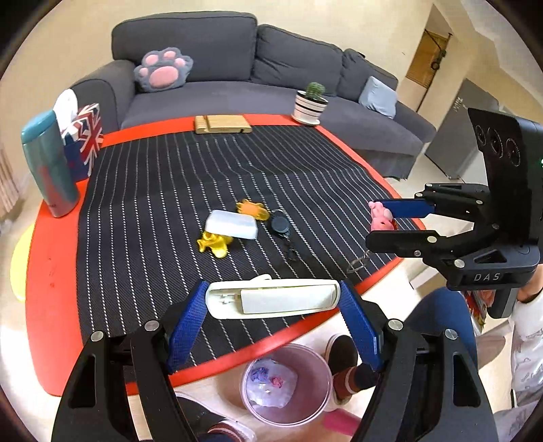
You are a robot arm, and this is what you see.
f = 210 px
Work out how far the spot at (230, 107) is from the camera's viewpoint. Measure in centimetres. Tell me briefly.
From the lens, the spot at (230, 107) is about 63.1 centimetres away.
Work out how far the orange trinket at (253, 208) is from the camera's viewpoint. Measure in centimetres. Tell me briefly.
From the lens, the orange trinket at (253, 208) is about 27.6 centimetres away.
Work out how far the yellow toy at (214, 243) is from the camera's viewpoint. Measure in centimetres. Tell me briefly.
From the lens, the yellow toy at (214, 243) is about 22.4 centimetres away.
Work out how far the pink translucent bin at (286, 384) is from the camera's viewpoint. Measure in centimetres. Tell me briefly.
From the lens, the pink translucent bin at (286, 384) is about 49.2 centimetres away.
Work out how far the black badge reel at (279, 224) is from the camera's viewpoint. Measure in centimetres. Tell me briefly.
From the lens, the black badge reel at (279, 224) is about 27.2 centimetres away.
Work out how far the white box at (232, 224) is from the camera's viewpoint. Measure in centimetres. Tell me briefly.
From the lens, the white box at (232, 224) is about 22.3 centimetres away.
